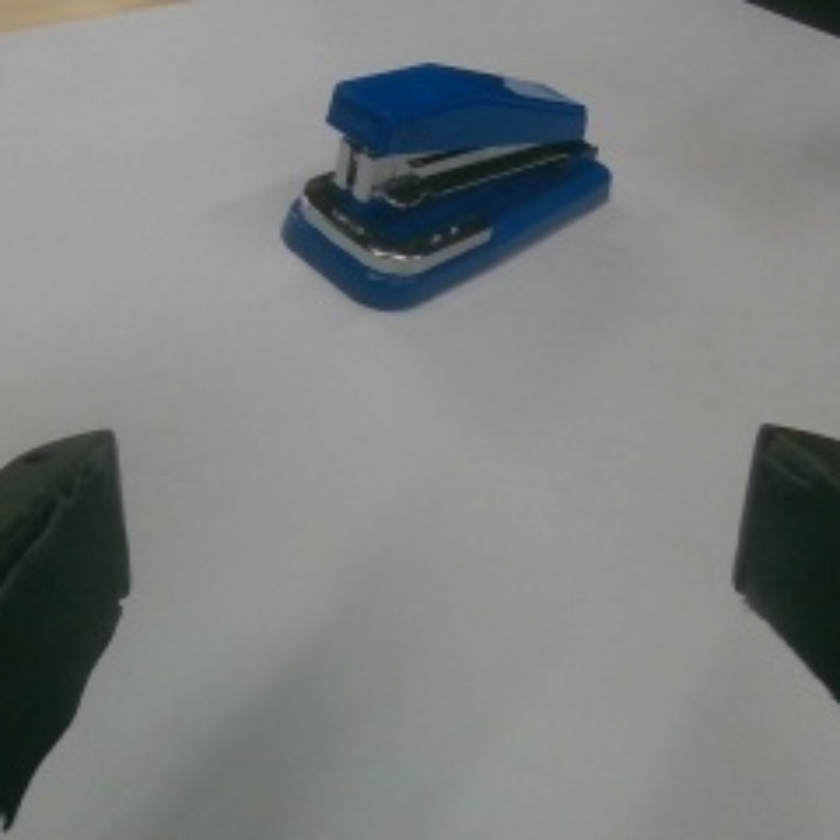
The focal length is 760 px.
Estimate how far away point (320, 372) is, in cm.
21.5
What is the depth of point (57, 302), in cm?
21.9
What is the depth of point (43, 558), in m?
0.074
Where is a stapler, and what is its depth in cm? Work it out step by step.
Pixel: (467, 173)
Endpoints: (287, 244), (561, 96)
Size in the image = sqrt((561 - 287)**2 + (244 - 96)**2) = 311 px
Physical size ~ 11.0 cm
Depth = focal length * physical size / size in the image = 760 * 11.0 / 311 = 26.9 cm
